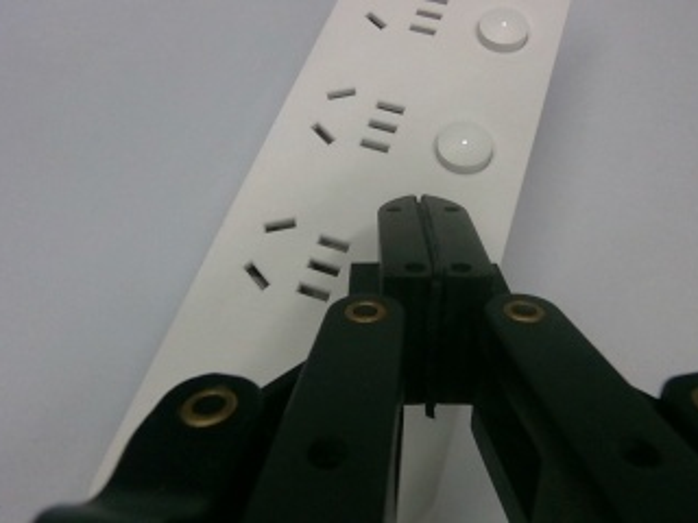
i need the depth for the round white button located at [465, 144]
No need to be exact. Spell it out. One hundred twenty-two millimetres
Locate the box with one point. Not in this picture
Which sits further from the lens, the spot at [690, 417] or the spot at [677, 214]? The spot at [677, 214]
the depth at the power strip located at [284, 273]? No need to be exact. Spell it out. One hundred seventeen millimetres
